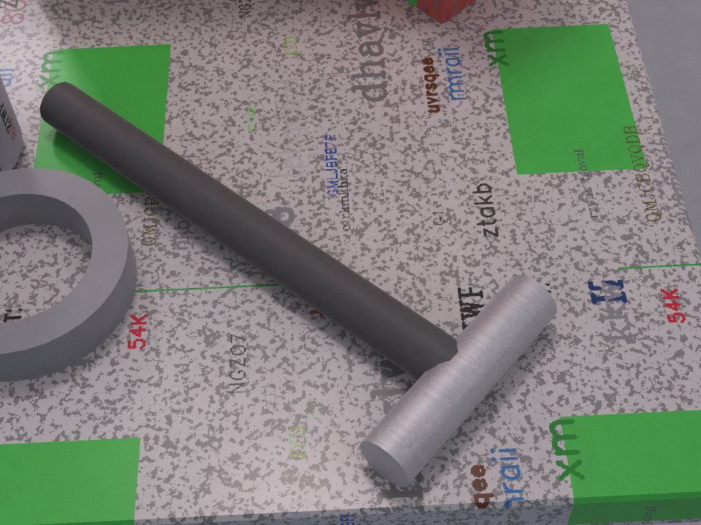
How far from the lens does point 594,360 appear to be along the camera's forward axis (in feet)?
1.670

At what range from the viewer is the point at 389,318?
49.5 cm

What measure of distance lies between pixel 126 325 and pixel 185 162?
0.290ft

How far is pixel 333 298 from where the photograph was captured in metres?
0.506

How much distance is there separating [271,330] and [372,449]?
8.8cm

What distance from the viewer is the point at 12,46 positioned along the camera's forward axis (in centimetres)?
64.4

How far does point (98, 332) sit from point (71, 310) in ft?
0.061

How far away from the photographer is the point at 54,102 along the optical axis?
1.911 feet

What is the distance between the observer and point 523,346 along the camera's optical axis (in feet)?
1.624

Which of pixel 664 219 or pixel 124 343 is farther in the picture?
pixel 664 219

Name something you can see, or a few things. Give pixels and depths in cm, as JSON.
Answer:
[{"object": "hammer", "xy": [328, 289], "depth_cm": 50.7}]

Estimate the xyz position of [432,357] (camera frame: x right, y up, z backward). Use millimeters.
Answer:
(36, -42, -484)

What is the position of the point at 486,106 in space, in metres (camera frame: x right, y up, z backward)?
(0.075, 0.085, -0.606)

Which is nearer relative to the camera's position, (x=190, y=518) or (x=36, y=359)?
(x=190, y=518)

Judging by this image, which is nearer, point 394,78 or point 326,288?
point 326,288

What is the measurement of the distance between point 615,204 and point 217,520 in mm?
255

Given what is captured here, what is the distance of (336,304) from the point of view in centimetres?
50.5

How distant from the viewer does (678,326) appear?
0.519 meters
